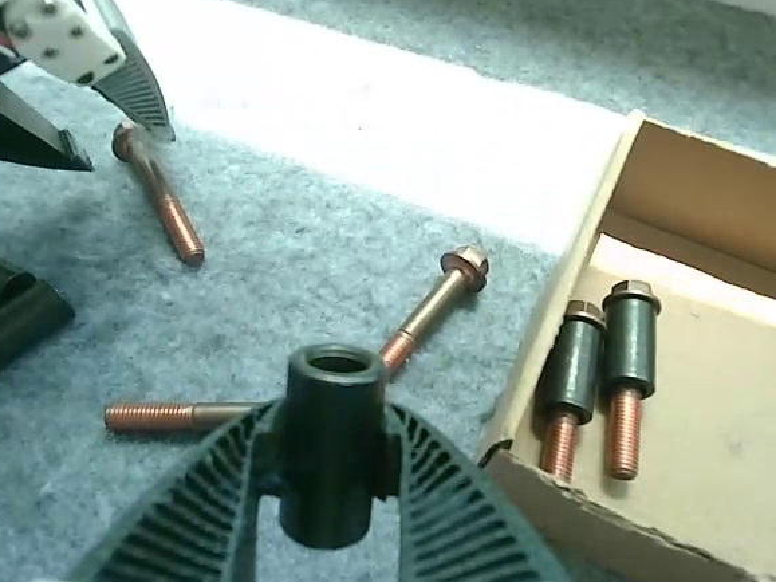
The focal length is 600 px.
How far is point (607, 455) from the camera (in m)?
0.209
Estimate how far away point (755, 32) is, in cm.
36.2
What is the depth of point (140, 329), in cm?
22.6
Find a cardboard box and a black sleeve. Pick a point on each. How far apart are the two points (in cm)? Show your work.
Cardboard box: at (702, 183), depth ≈ 24.3 cm
Black sleeve: at (333, 455), depth ≈ 11.4 cm
Difference across the image ≈ 16.1 cm
Depth difference = 24.3 − 11.4 = 12.9 cm
Total distance = √(difference across the image² + depth difference²) = √(16.1² + 12.9²) = 20.6 cm
